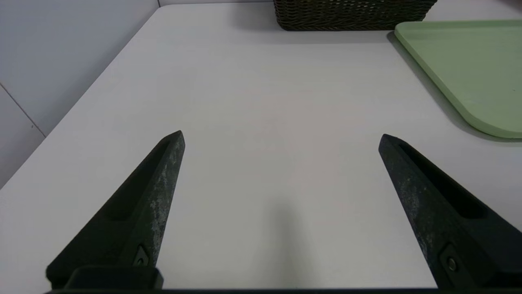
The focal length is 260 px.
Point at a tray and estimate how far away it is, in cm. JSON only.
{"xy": [466, 52], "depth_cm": 36.4}
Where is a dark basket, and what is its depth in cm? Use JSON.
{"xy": [303, 14], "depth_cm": 40.8}
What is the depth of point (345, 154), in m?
0.238
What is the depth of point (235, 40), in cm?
41.5
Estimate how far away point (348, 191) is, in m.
0.209
